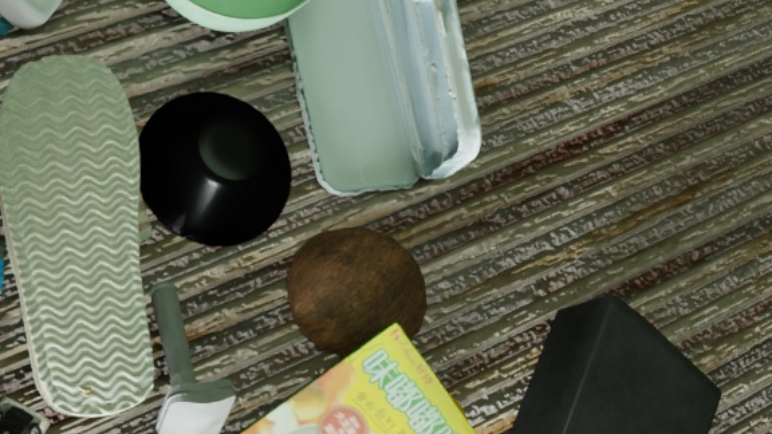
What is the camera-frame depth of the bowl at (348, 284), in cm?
92.4
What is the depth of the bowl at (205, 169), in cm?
91.2
